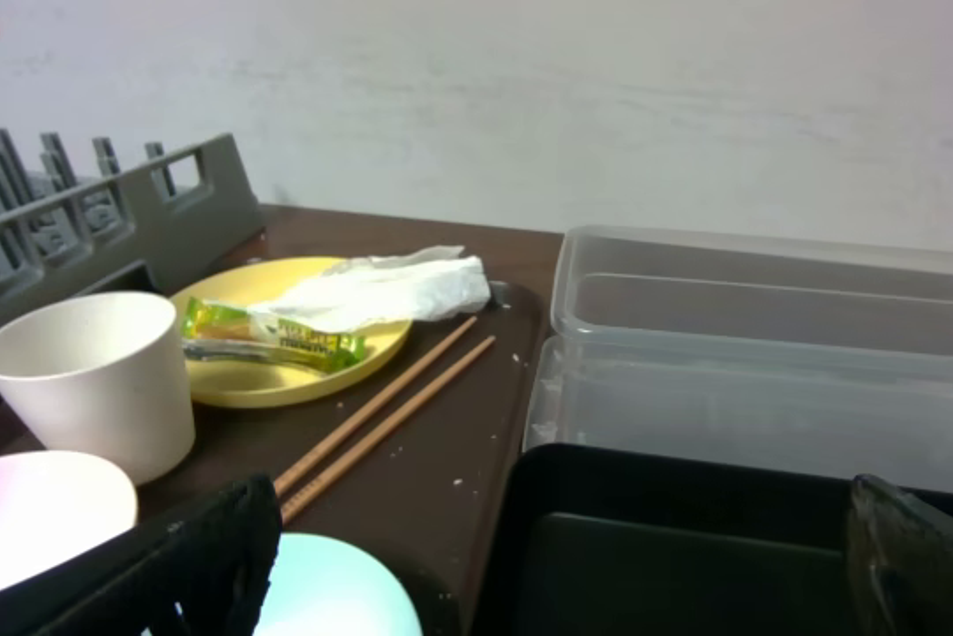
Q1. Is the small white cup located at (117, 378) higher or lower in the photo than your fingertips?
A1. higher

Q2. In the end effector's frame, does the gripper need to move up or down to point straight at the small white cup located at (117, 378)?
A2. down

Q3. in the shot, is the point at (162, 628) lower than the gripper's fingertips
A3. yes

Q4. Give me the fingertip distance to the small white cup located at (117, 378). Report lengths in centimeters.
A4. 25.5

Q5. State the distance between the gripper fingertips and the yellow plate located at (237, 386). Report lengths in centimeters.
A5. 34.3

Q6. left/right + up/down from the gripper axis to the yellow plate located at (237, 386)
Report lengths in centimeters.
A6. left 20.6, down 12.4

